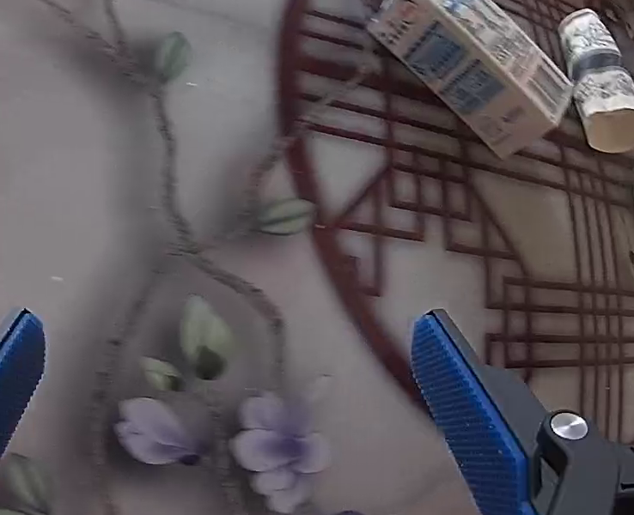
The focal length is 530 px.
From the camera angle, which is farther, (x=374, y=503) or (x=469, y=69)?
(x=469, y=69)

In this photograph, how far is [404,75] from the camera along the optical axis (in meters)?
0.286

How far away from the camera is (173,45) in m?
0.236

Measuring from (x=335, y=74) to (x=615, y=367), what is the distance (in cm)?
25.4

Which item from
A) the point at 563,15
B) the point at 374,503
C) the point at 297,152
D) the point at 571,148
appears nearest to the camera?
the point at 374,503

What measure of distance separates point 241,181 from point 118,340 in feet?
0.291

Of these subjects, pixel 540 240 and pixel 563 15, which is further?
pixel 563 15

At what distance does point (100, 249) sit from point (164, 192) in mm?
38

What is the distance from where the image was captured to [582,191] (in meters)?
0.322

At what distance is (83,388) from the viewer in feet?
0.617

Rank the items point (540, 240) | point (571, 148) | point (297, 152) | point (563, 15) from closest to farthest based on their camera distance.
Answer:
point (297, 152) → point (540, 240) → point (571, 148) → point (563, 15)

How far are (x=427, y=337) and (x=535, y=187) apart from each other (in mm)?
223

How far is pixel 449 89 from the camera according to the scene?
11.00 inches

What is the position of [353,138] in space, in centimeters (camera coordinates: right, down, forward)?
(1.9, -5.9, 26.1)

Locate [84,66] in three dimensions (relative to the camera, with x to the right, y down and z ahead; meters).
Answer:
(-0.107, -0.088, 0.216)

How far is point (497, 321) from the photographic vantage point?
269 mm

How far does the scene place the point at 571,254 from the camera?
30.3cm

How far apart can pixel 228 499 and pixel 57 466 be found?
69mm

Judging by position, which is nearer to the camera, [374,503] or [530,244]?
[374,503]

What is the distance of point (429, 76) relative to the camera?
0.281 meters

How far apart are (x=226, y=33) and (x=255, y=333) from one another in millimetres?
150

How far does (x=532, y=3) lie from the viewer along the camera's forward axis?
36.2 cm

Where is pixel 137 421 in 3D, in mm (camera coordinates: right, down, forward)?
(-68, 66, 193)
